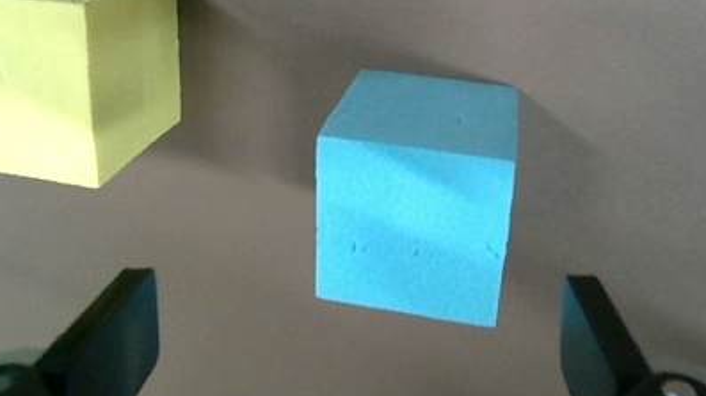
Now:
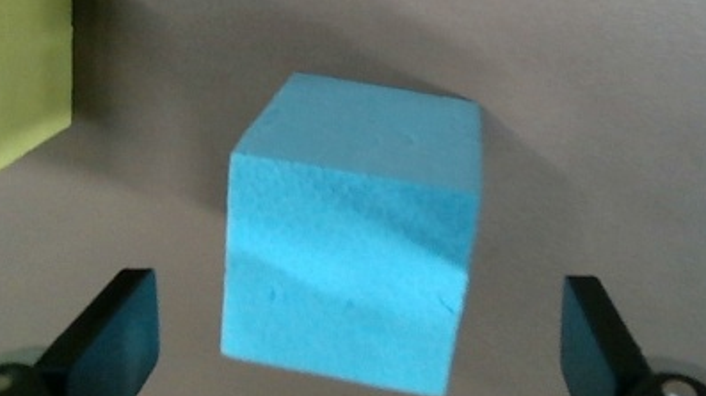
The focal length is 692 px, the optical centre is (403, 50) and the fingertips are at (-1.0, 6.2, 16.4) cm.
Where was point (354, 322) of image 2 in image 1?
[420, 267]
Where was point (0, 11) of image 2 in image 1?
[130, 32]
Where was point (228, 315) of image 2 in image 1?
[320, 264]
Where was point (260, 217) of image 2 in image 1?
[342, 185]
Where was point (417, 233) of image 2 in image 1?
[467, 194]
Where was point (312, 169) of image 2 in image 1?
[381, 146]
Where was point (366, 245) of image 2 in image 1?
[427, 205]
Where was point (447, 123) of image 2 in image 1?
[490, 105]
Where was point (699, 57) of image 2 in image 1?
out of view
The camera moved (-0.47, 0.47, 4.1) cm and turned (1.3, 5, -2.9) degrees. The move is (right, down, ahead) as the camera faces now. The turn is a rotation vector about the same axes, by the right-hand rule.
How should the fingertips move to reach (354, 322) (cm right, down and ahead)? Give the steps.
Match in image 1: (420, 267)
Lens distortion: small
Corrected for the turn = (420, 267) rotated by (-1.3, -5, 2.9) degrees = (348, 284)
Parallax in y = 284 - 322 = -38 px
Pixels from centre = 284 - 50 = 234 px
Depth = (focal length · move down - pixels from centre · move ahead) / parallax = (692 · 0.47 - 234 · 4.1) / (-38) = (325.24 - 959.4) / (-38) = -634.16 / (-38) = 16.7 cm
Right of the camera = (x - centre x) · depth / focal length = (354 - 403) · 16.7 / 692 = -1.2 cm
Down from the camera = (y - centre y) · depth / focal length = (322 - 50) · 16.7 / 692 = 6.6 cm
From the fingertips = (right, down, depth) - fingertips = (-1.2, 6.6, 16.7) - (-1.0, 6.2, 16.4) = (-0.2, 0.4, 0.3) cm
If I closed now, would that point be between the fingertips? yes
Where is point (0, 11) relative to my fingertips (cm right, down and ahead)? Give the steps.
Match in image 1: (130, 32)
Lens distortion: small
Corrected for the turn = (130, 32) rotated by (-1.3, -5, 2.9) degrees = (59, 31)
Parallax in x = 59 - 0 = 59 px
Pixels from centre = 59 - 403 = -344 px
Depth = (focal length · move right - pixels from centre · move ahead) / parallax = (692 · (-0.47) - (-344) · 4.1) / 59 = (-325.24 - (-1410.4)) / 59 = 1085.16 / 59 = 18.4 cm
Right of the camera = (x - centre x) · depth / focal length = (0 - 403) · 18.4 / 692 = -10.7 cm
Down from the camera = (y - centre y) · depth / focal length = (11 - 50) · 18.4 / 692 = -1.0 cm
From the fingertips = (right, down, depth) - fingertips = (-10.7, -1.0, 18.4) - (-1.0, 6.2, 16.4) = (-9.7, -7.2, 2.0) cm
If I closed now, would that point be between the fingertips? no
